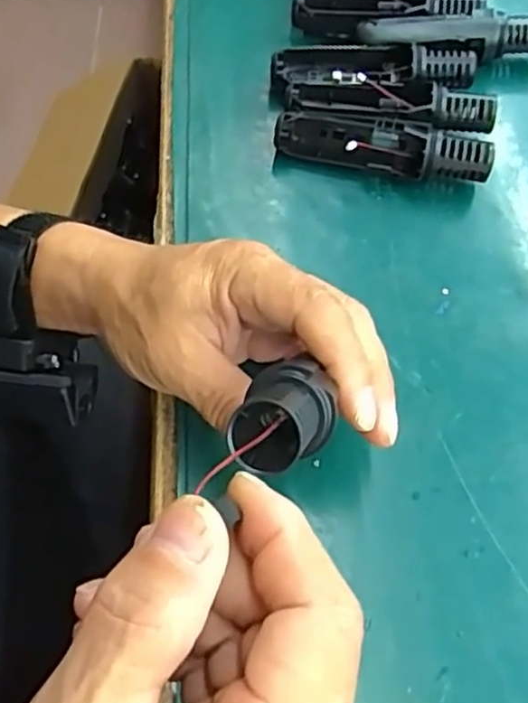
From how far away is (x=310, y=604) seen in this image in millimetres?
169

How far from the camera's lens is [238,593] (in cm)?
19.4

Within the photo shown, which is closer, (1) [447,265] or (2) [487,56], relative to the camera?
(1) [447,265]

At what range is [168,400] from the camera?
1.136 feet

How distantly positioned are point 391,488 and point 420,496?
0.55 inches

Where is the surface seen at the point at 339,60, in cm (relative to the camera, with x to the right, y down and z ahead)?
(4.7, -18.4, 41.6)

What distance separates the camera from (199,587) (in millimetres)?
168

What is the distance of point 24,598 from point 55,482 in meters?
0.079

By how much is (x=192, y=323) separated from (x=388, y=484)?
12.4cm

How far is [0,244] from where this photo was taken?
32.1 cm

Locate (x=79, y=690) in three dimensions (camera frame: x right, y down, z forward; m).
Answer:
(-0.039, 0.070, 0.155)

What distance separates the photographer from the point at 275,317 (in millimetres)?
268

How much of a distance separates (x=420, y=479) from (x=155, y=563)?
0.632 feet

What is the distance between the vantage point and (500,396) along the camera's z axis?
13.78 inches

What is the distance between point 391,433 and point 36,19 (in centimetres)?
161.1

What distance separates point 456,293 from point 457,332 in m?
0.022

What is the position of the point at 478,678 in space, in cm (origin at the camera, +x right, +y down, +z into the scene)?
(8.7, 13.1, 30.3)

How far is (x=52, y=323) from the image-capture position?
0.335 metres

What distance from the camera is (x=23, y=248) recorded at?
31.9 centimetres
